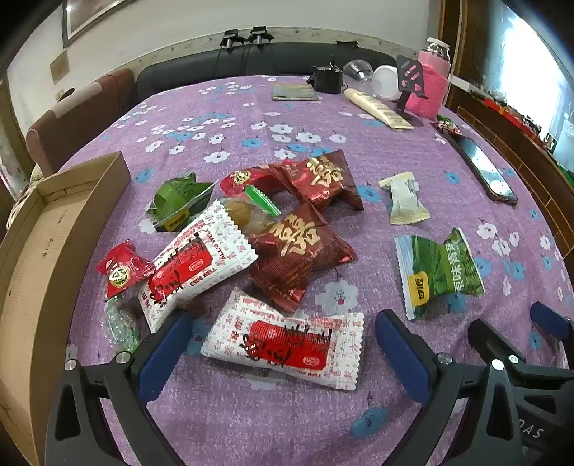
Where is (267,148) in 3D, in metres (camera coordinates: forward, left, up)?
(0.210, 0.017, 0.101)

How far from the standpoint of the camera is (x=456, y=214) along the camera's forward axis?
161 mm

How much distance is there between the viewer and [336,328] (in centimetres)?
9.8

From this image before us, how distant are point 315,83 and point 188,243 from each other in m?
0.436

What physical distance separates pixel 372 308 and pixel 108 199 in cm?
23.1

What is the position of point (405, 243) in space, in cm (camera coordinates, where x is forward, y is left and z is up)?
(12.8, -7.9, 0.2)

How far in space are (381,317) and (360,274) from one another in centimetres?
3.4

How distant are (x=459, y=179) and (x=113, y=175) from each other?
38.1cm

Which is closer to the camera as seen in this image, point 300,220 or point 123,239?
point 300,220

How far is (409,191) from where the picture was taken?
151 millimetres

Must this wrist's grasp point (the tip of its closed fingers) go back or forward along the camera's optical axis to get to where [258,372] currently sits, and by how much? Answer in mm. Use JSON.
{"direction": "back", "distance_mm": 35}

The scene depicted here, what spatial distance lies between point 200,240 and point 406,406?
0.459ft

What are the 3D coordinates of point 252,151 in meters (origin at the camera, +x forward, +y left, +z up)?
(0.208, 0.032, 0.098)

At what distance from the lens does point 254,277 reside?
0.364ft

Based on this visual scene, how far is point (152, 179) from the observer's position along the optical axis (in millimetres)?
189

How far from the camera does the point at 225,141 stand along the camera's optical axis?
0.735 feet

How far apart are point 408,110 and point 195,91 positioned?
488 millimetres

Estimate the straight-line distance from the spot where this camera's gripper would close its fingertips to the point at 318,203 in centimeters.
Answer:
6.8

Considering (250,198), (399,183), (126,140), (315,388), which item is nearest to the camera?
(315,388)

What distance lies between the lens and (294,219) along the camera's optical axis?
115 mm

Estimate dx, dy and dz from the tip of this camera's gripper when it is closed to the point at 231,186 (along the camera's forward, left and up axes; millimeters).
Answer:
(19, 37, 78)

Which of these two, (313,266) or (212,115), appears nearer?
(313,266)

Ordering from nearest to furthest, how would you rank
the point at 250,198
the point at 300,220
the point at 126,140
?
1. the point at 300,220
2. the point at 250,198
3. the point at 126,140

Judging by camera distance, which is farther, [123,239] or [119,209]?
[119,209]

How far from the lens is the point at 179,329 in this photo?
0.091m

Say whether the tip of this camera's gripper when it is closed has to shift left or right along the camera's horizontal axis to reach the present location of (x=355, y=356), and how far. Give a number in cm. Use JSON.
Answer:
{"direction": "right", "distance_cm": 3.4}

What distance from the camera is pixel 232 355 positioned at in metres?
0.089
